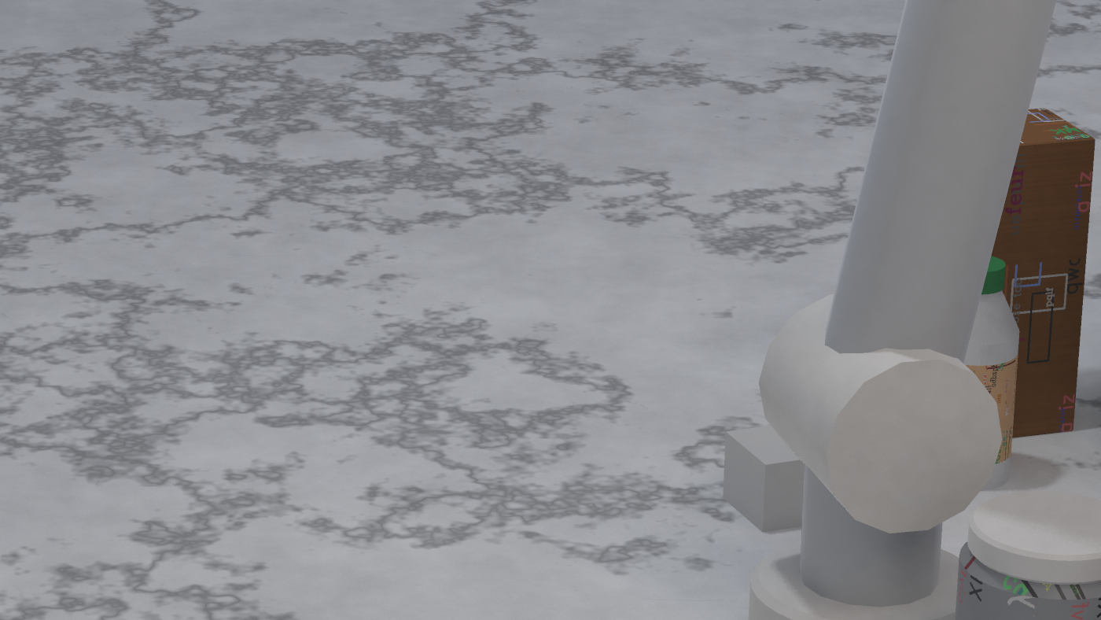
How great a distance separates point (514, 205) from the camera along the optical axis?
2.439 m

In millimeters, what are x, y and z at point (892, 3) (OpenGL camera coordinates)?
(284, 254, -2962)

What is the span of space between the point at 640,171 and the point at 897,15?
48.7 cm

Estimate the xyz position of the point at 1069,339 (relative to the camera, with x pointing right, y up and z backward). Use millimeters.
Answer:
(298, -17, -2046)

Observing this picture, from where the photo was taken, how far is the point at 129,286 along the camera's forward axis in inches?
89.35

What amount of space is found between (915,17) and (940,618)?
295mm

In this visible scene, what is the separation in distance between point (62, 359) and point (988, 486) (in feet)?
1.854

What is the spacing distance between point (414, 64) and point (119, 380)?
0.704m

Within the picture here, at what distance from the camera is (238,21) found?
2867 millimetres

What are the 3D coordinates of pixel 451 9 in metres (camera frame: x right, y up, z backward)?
(-0.081, 0.245, -2.914)

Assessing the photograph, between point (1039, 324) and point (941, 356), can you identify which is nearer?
point (941, 356)

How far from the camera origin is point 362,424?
6.744 ft

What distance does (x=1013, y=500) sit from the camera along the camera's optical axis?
169.3 cm

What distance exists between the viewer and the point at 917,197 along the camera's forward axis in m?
1.688

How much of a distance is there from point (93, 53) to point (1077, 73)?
76.6cm

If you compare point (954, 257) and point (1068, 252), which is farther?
point (1068, 252)

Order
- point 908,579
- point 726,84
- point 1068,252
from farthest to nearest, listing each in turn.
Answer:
point 726,84 > point 1068,252 > point 908,579

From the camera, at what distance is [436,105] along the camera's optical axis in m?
2.659

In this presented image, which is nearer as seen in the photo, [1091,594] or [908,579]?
[1091,594]

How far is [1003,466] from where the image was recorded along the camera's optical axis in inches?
78.15

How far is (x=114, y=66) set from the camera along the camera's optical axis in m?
2.738

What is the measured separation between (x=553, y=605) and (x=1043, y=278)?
15.07 inches

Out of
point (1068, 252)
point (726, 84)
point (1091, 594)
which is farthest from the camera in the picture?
point (726, 84)
